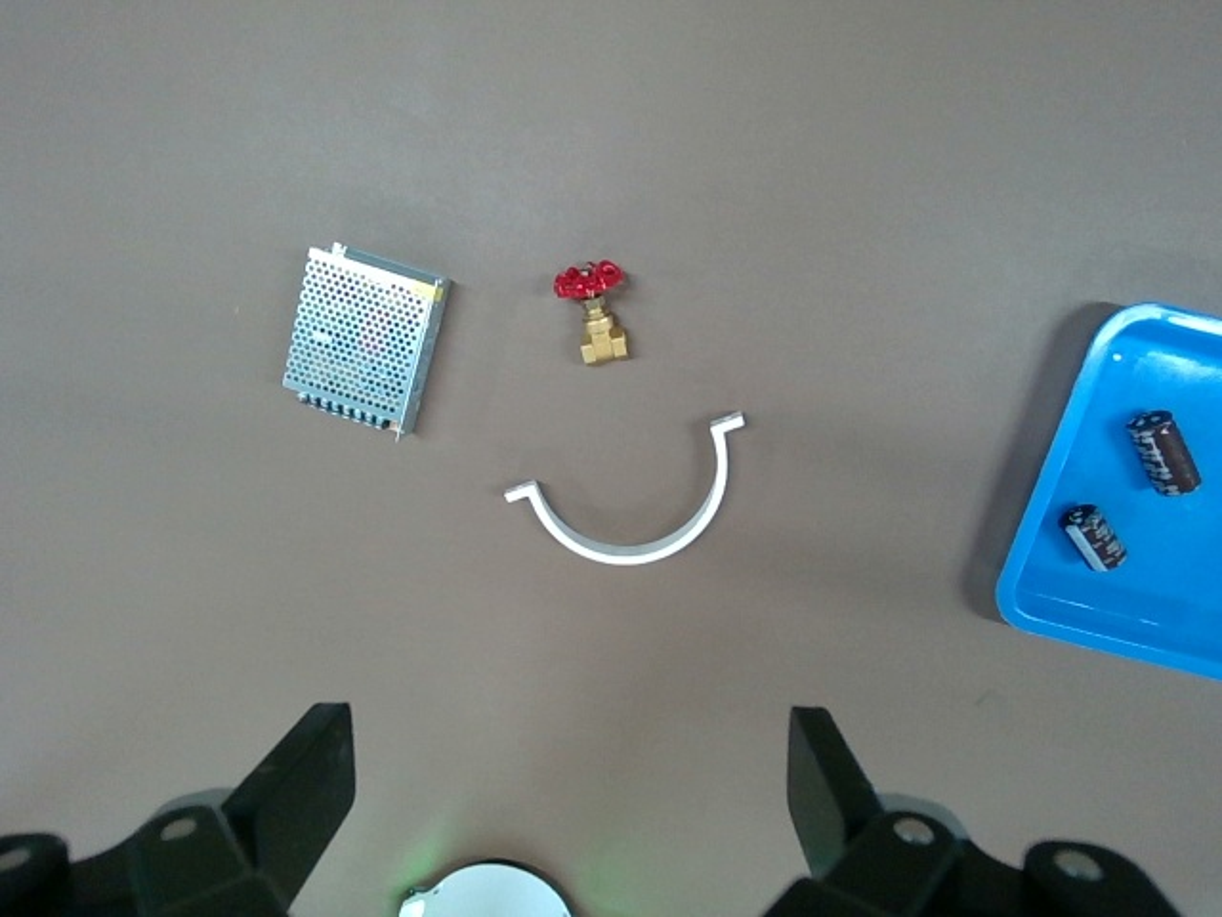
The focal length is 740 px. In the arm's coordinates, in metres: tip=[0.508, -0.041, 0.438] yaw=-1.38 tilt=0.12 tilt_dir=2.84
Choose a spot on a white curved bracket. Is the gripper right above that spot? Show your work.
White curved bracket: at (621, 554)
Going straight down, the gripper lands at: (634, 439)
Gap right in the image ≈ -0.011 m
Gap up in the image ≈ -0.094 m
Image right, in the arm's axes = (cos(yaw), sin(yaw)) = (cos(-1.38), sin(-1.38)) = (0.190, -0.982)
Image up, in the arm's axes = (-sin(yaw), cos(yaw)) = (0.982, 0.190)
Move = gap right * image right + gap up * image up = -0.011 * (0.190, -0.982) + (-0.094) * (0.982, 0.190) = (-0.094, -0.007) m
Target = tip + move = (0.508, -0.041) + (-0.094, -0.007) = (0.414, -0.048) m
Length of the move = sqrt((-0.094)^2 + (-0.007)^2) = 0.094 m
Lined up (within 0.02 m)? 0.094 >= 0.02, so no
